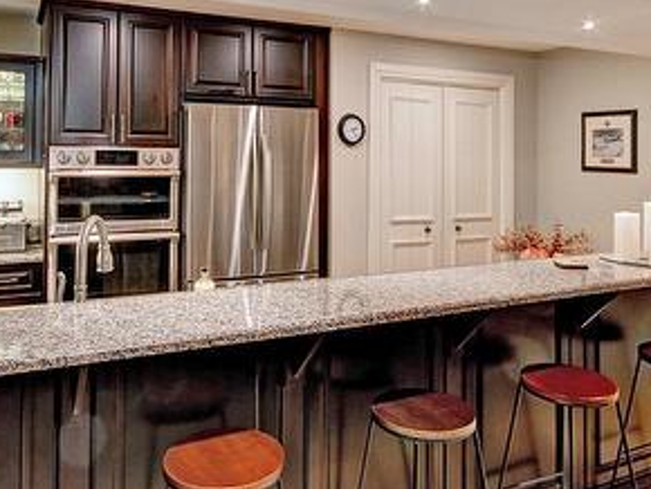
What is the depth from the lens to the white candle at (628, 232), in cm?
292.6
